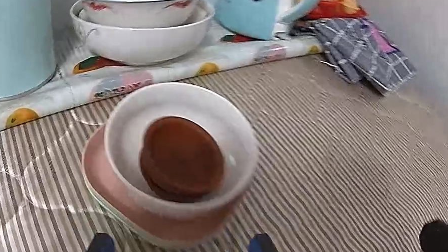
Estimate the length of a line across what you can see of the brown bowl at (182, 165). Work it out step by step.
Actual size ≈ 6.9 cm
Edges: (141, 151), (223, 169)
Size in the image = √((223 - 141)² + (169 - 151)²) = 84 px
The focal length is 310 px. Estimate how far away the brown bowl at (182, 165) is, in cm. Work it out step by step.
Distance from the camera = focal length × actual size / size in the image = 310 × 6.9 / 84 = 25.5 cm
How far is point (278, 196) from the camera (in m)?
0.32
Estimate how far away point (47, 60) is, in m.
0.35
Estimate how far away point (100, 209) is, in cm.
27.3
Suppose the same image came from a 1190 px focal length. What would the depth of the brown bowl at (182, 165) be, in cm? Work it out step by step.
Distance from the camera = focal length × actual size / size in the image = 1190 × 6.9 / 84 = 97.8 cm
